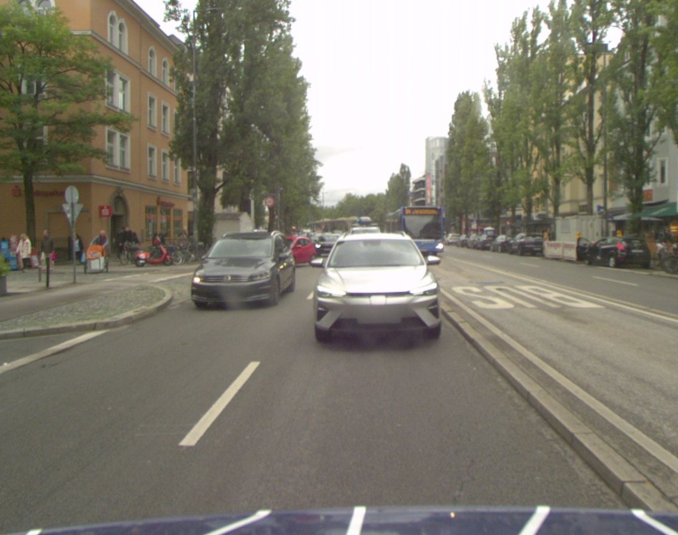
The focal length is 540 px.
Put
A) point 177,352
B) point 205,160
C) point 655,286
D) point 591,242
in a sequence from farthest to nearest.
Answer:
point 205,160
point 591,242
point 655,286
point 177,352

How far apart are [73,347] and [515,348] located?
6571mm

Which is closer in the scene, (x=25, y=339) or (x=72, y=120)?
(x=25, y=339)

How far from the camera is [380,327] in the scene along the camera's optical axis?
22.5 ft

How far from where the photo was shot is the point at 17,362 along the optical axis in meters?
7.74

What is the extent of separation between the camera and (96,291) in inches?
619

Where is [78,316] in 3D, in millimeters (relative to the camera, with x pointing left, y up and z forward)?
(5138, -935, 11043)

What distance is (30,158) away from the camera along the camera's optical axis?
2544 centimetres

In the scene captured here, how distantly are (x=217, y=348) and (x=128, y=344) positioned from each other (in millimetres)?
1576

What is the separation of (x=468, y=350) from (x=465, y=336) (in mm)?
807

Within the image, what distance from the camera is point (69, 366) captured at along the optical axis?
737 cm

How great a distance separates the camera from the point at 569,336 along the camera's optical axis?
304 inches

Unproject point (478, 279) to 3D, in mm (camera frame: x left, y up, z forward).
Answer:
(-4324, -355, 16605)

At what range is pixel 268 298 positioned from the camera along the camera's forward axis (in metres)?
11.4

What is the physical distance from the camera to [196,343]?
870 cm

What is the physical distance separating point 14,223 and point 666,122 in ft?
124

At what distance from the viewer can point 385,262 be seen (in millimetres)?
9435

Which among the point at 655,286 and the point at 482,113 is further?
the point at 482,113

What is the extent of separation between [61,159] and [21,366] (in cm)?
2797

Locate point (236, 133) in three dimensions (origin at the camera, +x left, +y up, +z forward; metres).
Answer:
(6.40, 8.53, 34.03)

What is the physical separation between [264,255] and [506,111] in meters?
47.0

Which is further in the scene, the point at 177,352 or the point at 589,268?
the point at 589,268

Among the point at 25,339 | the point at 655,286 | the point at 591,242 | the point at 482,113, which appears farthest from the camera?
the point at 482,113
